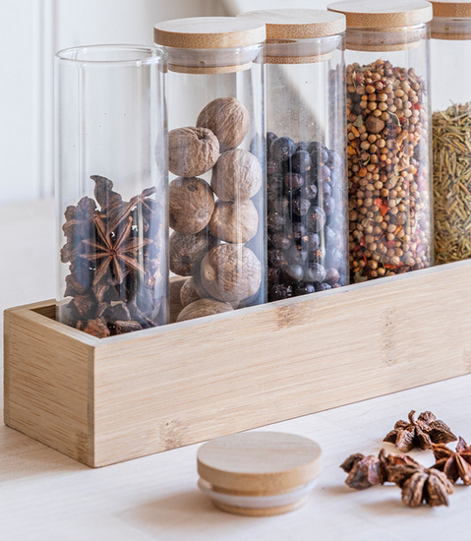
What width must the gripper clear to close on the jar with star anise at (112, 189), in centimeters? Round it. 4
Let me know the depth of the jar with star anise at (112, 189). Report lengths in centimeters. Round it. 59
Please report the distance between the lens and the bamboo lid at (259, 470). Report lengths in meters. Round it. 0.52
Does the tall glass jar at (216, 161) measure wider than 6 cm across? no
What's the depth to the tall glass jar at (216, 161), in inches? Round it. 24
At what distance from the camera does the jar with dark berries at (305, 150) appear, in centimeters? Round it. 63
